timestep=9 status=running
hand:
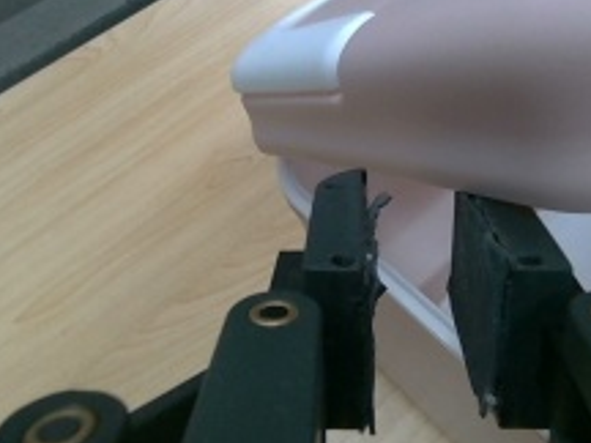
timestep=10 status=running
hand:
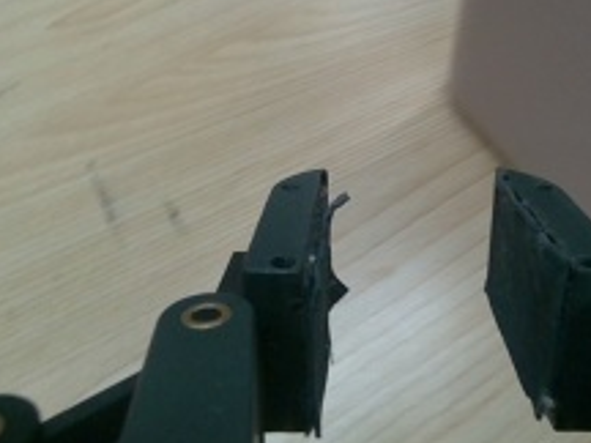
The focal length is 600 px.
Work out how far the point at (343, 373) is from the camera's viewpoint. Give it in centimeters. 19.5
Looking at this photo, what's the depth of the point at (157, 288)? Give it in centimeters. 21.4
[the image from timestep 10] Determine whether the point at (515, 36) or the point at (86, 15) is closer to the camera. point at (515, 36)
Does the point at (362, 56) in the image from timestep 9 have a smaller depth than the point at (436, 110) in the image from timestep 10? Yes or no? yes
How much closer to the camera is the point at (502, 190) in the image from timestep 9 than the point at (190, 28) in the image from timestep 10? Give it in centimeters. 18.0
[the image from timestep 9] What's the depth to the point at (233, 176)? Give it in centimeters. 36.1
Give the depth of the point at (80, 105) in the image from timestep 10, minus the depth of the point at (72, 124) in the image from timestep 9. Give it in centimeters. -15.9
